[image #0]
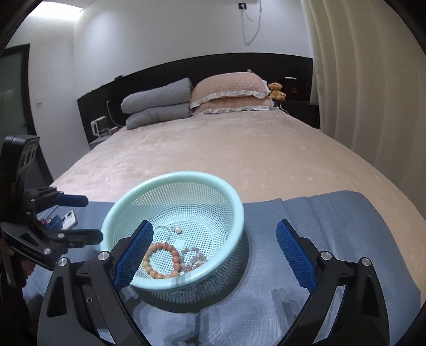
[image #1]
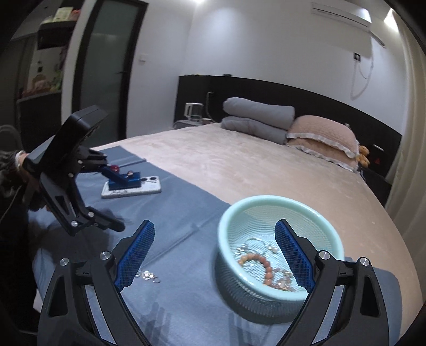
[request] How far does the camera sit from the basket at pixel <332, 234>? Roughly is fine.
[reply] From the viewpoint of this photo, the basket at pixel <332, 234> is 0.21 meters away.
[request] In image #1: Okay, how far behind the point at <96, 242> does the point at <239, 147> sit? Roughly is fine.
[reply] The camera's distance to the point at <239, 147> is greater than its distance to the point at <96, 242> by 0.68 meters.
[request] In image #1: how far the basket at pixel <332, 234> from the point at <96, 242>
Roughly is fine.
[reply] Measured in 3D, the distance from the basket at pixel <332, 234> to the point at <96, 242> is 0.41 meters.
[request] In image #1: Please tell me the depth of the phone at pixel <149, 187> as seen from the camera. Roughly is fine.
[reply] From where the picture was taken, the phone at pixel <149, 187> is about 0.40 meters away.
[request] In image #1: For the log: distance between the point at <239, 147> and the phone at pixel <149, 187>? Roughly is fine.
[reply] A straight line from the point at <239, 147> to the phone at pixel <149, 187> would be 0.62 meters long.
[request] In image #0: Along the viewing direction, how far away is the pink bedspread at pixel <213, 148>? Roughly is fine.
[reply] Relative to the camera, the pink bedspread at pixel <213, 148> sits at a depth of 0.58 meters.
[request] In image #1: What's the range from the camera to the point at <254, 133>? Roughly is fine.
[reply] The point at <254, 133> has a depth from the camera of 1.32 meters.
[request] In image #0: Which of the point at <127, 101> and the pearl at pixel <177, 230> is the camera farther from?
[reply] Out of the point at <127, 101> and the pearl at pixel <177, 230>, the one further from the camera is the point at <127, 101>.
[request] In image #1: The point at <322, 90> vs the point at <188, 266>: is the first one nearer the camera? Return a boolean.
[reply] false
